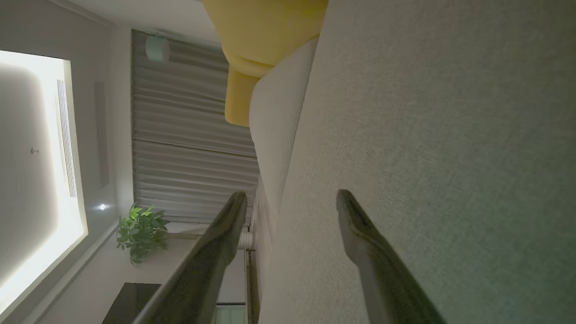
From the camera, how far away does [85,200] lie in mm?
2964

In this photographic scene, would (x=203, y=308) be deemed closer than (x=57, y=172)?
Yes

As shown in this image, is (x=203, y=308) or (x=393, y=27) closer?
(x=203, y=308)

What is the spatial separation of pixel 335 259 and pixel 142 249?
3746 mm

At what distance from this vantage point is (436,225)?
123mm

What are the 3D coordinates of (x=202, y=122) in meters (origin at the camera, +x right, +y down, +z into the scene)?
(-1.398, -0.938, 3.605)

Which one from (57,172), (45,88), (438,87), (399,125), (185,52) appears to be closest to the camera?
(438,87)

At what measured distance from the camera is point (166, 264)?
3.141 meters

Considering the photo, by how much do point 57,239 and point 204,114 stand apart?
245.1 cm

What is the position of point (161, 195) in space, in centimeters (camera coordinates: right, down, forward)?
(-224.6, 27.5, 390.5)

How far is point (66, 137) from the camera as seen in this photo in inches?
91.61

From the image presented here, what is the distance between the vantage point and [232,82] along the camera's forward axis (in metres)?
2.622

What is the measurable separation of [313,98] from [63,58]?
331.8cm

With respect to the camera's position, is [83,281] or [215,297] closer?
[215,297]

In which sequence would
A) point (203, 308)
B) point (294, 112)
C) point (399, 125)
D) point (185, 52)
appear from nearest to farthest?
point (203, 308) < point (399, 125) < point (294, 112) < point (185, 52)

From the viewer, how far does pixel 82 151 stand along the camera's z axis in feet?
9.133

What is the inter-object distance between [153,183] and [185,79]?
1.828 meters

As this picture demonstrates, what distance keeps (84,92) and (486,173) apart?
3818mm

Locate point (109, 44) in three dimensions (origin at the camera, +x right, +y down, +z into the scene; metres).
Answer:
(-2.482, -1.882, 2.944)

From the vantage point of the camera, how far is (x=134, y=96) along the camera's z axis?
3299 mm

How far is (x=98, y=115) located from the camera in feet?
9.891

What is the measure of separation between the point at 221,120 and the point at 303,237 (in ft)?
12.109

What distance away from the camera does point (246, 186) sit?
4.095 meters
